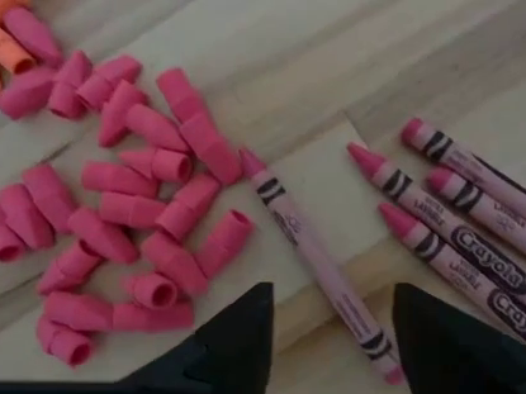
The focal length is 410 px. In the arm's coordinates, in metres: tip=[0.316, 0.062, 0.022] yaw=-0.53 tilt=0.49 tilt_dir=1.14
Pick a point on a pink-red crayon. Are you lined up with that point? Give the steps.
Pink-red crayon: pixel (374, 341)
Going straight down, the gripper lands at: (335, 300)
Gap right in the picture ≈ 0.013 m
Gap up in the picture ≈ -0.014 m
Picture right, in the arm's axes = (cos(yaw), sin(yaw)) = (cos(-0.53), sin(-0.53)) = (0.863, -0.506)
Picture up, in the arm's axes = (-sin(yaw), cos(yaw)) = (0.506, 0.863)
Move = gap right · picture right + gap up · picture up = 0.013 · (0.863, -0.506) + (-0.014) · (0.506, 0.863) = (0.004, -0.019) m
Goal = tip + move = (0.316, 0.062) + (0.004, -0.019) = (0.320, 0.043) m
Distance to move = √(0.004² + (-0.019)²) = 0.019 m
Lined up (within 0.02 m)? 0.019 < 0.02, so yes
